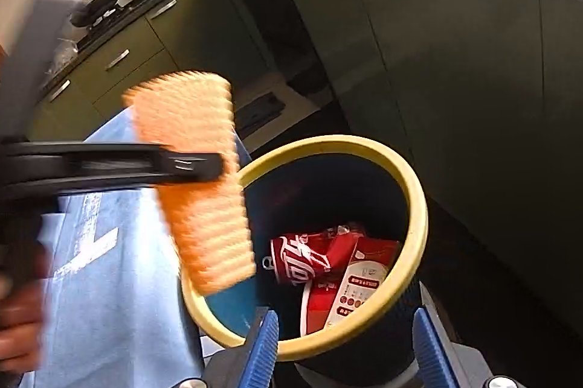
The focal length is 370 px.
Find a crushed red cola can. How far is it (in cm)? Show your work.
Location: (297, 258)
Edge pixels: (309, 233), (317, 276)
Apparent size = sqrt((317 - 309)^2 + (276 - 233)^2) = 44 px
Physical size: about 4.9 cm
Depth = focal length * physical size / apparent size = 370 * 4.9 / 44 = 41.2 cm
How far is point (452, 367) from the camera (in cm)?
8.4
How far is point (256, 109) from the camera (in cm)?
183.7
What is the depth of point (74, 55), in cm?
135.0
